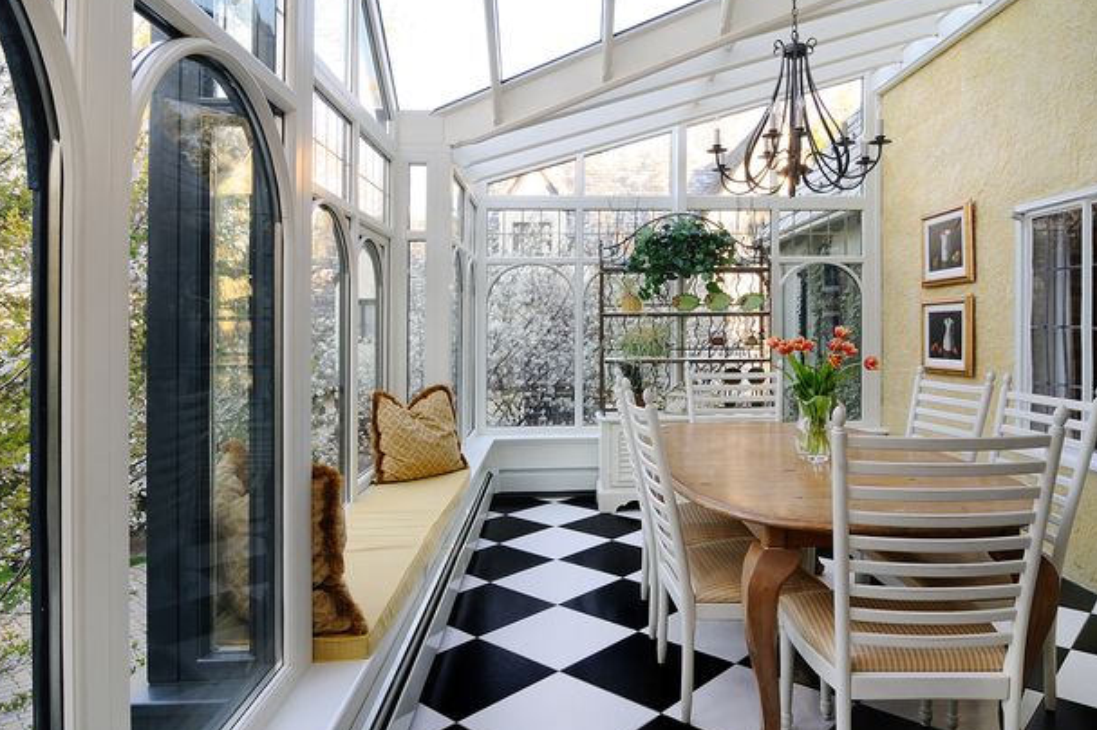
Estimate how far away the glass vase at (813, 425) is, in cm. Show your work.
Edges: (818, 395), (814, 463)
Actual span ≈ 25.4 cm
Apparent span = √((818 − 814)² + (463 − 395)²) = 68 px
Focal length ≈ 710 px
Depth = focal length × actual span ÷ apparent span = 710 × 25.4 ÷ 68 = 265.2 cm
